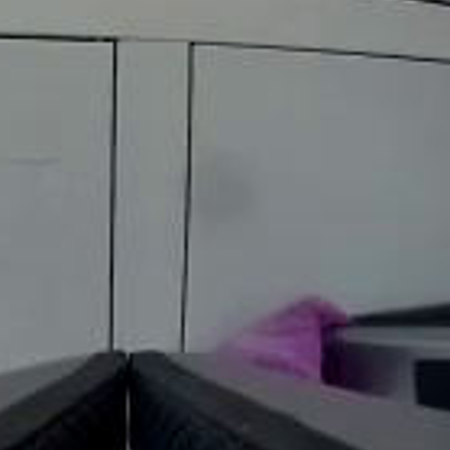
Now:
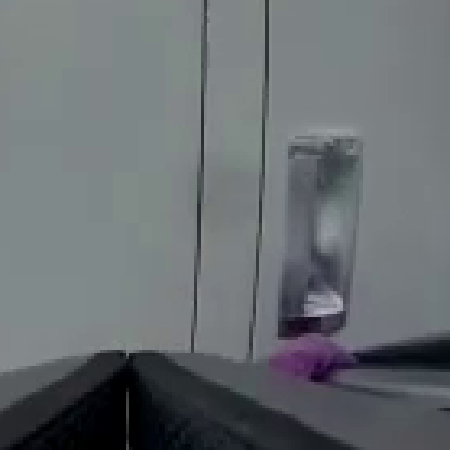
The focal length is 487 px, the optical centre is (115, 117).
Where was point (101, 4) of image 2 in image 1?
out of view
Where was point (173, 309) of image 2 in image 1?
out of view
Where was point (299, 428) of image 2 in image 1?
on the gripper
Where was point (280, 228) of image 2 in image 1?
out of view
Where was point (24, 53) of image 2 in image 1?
out of view
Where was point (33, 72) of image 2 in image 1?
out of view
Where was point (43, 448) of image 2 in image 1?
on the gripper
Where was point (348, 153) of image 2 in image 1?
hidden
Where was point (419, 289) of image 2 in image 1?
out of view
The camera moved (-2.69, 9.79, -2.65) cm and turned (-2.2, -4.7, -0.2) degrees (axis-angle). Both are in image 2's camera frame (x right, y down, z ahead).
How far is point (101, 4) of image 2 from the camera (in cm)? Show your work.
Match in image 1: out of view, so can't triangulate
Depth by eye ≈ 20.9 cm
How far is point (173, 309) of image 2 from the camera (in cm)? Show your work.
Match in image 1: out of view, so can't triangulate
Depth by eye ≈ 22.2 cm
